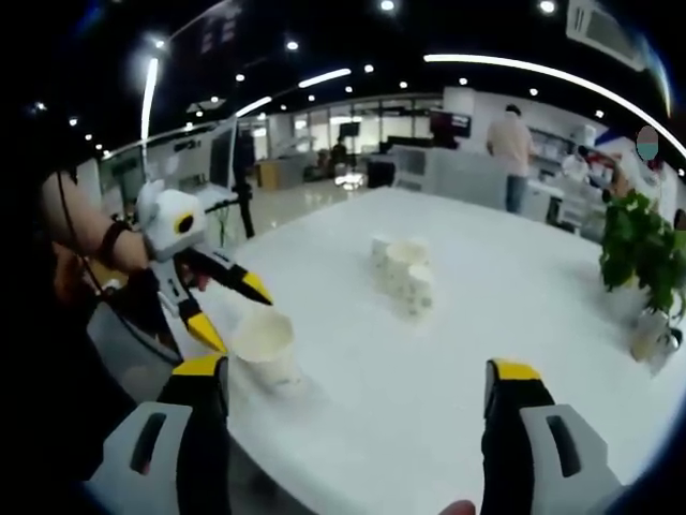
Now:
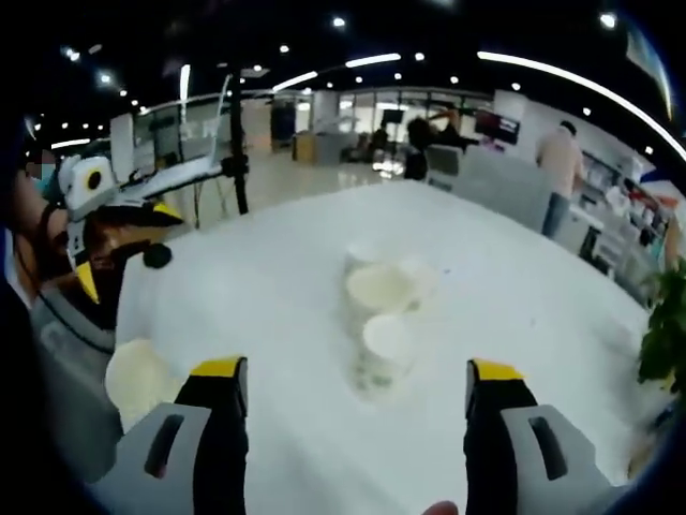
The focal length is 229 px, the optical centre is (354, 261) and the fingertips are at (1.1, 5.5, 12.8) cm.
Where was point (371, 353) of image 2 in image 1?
[418, 281]
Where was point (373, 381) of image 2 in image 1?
[422, 304]
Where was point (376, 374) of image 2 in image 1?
[424, 297]
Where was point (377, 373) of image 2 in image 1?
[424, 296]
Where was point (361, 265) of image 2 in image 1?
[387, 244]
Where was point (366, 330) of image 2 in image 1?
[410, 271]
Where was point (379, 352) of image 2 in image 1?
[423, 279]
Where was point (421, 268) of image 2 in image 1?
[424, 241]
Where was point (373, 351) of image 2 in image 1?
[419, 279]
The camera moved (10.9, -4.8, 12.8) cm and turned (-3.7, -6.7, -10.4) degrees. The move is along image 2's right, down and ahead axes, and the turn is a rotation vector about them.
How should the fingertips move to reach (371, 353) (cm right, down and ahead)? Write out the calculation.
Match in image 1: (418, 281)
Lens distortion: small
Corrected for the turn = (418, 281) rotated by (3.7, 6.7, 10.4) degrees = (444, 281)
Parallax in x = 444 - 371 = 73 px
Pixels from centre = 444 - 354 = 90 px
Depth = (focal length · move right - pixels from centre · move ahead) / parallax = (229 · 10.9 - 90 · 12.8) / 73 = (2496.1 - 1152) / 73 = 1344.1 / 73 = 18.4 cm
Right of the camera ≈ 1.4 cm
Down from the camera ≈ 7.9 cm
From the fingertips = (right, down, depth) - fingertips = (1.4, 7.9, 18.4) - (1.1, 5.5, 12.8) = (0.3, 2.4, 5.6) cm
If I closed now, would that point be between the fingertips? no
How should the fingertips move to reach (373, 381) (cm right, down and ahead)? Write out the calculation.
Match in image 1: (422, 304)
Lens distortion: too large to triangulate
Depth ≈ 19.4 cm
Right of the camera ≈ 1.8 cm
Down from the camera ≈ 11.3 cm
From the fingertips = (right, down, depth) - fingertips = (1.8, 11.3, 19.4) - (1.1, 5.5, 12.8) = (0.7, 5.8, 6.6) cm
If I closed now, would that point be between the fingertips? no
